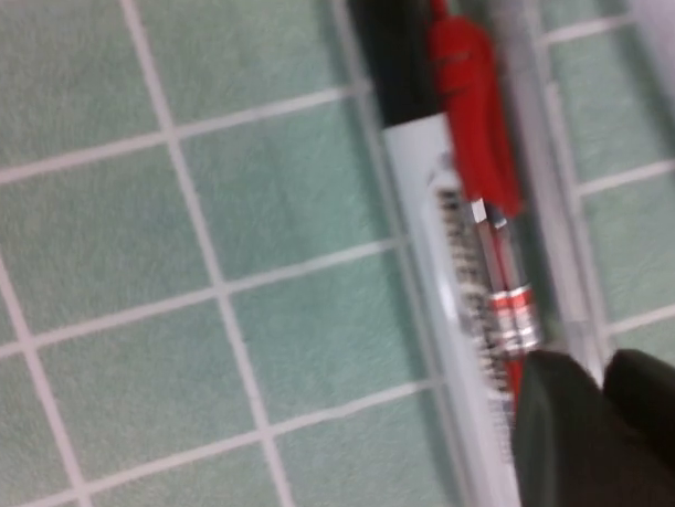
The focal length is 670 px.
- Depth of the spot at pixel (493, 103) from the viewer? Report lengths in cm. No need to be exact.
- approx. 16 cm
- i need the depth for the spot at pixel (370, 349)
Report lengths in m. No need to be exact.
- approx. 0.17 m
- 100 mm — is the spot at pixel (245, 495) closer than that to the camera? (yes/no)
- no
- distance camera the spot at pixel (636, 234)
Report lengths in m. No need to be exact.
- approx. 0.18 m
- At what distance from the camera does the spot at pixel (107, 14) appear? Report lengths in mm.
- approx. 153 mm
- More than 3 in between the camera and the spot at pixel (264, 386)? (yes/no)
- yes
